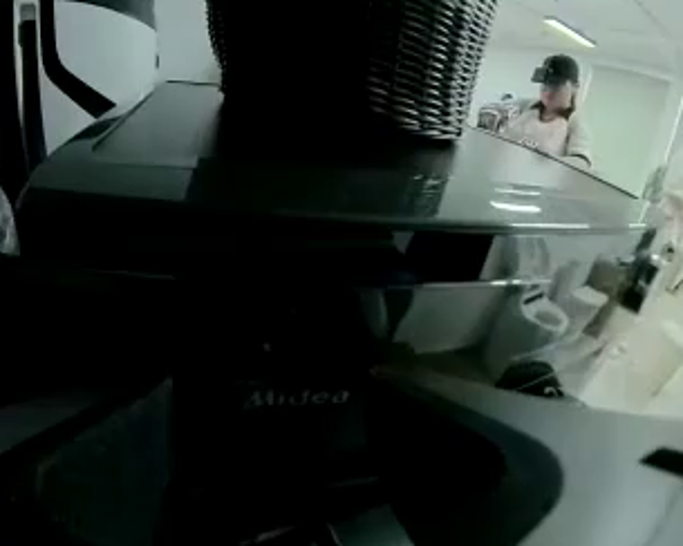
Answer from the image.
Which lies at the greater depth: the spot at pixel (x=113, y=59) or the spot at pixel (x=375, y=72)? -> the spot at pixel (x=113, y=59)
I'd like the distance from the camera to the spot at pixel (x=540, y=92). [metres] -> 1.434 metres
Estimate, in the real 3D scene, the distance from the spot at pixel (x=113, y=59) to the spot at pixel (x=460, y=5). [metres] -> 0.881 metres
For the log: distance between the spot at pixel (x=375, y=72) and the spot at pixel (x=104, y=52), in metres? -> 0.837 metres
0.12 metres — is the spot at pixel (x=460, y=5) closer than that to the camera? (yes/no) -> no
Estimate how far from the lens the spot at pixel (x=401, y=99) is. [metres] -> 0.293 metres
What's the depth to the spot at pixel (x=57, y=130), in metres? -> 0.652 metres
